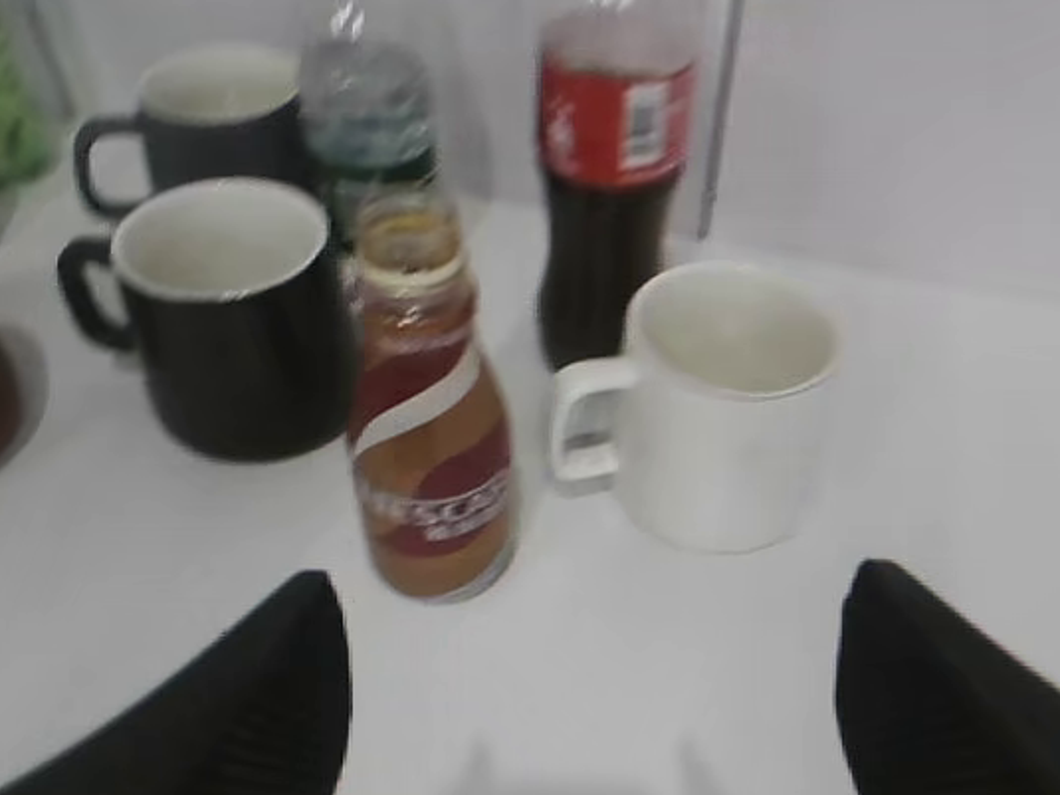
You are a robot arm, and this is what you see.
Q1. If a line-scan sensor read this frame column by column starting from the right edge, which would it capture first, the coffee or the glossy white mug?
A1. the glossy white mug

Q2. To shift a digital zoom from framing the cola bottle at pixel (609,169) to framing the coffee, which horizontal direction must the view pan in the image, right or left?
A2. left

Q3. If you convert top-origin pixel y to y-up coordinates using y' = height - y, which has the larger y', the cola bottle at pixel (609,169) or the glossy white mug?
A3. the cola bottle

